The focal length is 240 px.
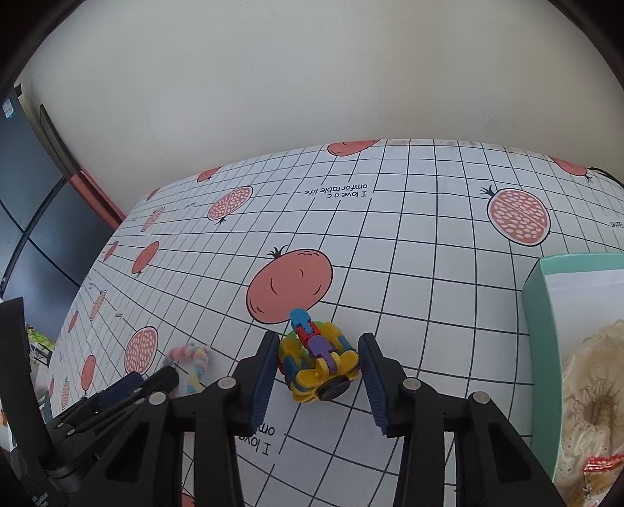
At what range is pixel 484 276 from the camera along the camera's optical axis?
0.486 feet

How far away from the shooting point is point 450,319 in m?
0.143

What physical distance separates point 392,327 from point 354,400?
0.057 meters

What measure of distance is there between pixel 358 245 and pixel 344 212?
0.054 m

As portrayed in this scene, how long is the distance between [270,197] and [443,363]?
289mm

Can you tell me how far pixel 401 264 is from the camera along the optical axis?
0.612 feet

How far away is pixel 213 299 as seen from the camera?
0.771ft

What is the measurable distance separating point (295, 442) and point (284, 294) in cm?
12.3

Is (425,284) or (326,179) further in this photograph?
(326,179)

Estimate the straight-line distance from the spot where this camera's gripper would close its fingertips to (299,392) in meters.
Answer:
0.035

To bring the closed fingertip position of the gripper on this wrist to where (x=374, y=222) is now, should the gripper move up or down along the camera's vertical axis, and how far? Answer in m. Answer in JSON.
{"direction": "up", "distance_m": 0.083}

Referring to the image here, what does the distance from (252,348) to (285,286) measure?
0.062m

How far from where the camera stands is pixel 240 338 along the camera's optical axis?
0.632 ft

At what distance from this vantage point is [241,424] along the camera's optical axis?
64 mm

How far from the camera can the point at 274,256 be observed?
0.790ft

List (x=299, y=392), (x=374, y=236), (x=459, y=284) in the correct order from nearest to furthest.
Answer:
(x=299, y=392), (x=459, y=284), (x=374, y=236)

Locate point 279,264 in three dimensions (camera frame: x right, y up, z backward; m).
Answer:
(-0.030, 0.006, -0.231)

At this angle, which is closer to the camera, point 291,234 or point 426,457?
point 426,457

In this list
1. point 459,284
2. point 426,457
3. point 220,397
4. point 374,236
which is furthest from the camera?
point 374,236

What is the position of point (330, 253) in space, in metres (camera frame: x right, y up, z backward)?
(0.018, 0.015, -0.219)

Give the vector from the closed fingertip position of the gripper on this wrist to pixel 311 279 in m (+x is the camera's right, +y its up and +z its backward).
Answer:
(-0.001, 0.029, -0.079)

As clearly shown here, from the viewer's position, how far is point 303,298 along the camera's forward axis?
19.8cm

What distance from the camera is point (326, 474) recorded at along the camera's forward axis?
0.358 ft

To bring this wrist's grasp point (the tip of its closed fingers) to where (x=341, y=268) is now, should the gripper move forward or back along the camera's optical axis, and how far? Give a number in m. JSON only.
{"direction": "forward", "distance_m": 0.075}

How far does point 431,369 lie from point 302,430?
3.67 inches

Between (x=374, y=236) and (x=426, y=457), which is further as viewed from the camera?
(x=374, y=236)

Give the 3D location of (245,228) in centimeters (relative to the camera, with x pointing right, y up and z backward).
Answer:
(-8.2, 5.3, -29.3)
